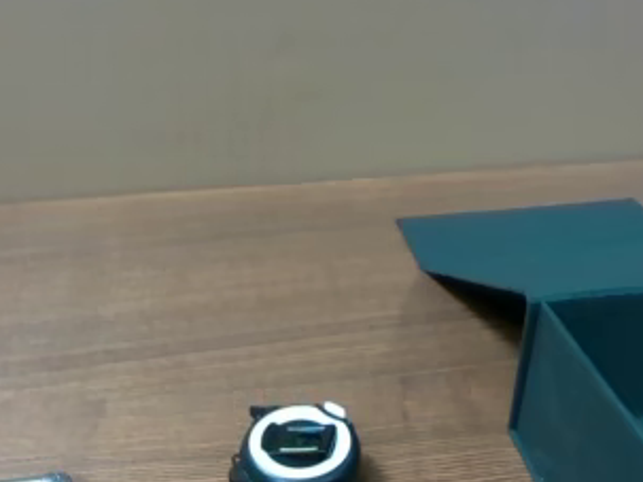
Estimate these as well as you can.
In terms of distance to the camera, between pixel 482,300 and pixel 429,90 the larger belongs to pixel 429,90.
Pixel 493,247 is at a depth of 51 cm.
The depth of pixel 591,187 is 60 cm.
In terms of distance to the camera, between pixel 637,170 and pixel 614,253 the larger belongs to pixel 637,170.
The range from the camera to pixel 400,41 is 58 cm.
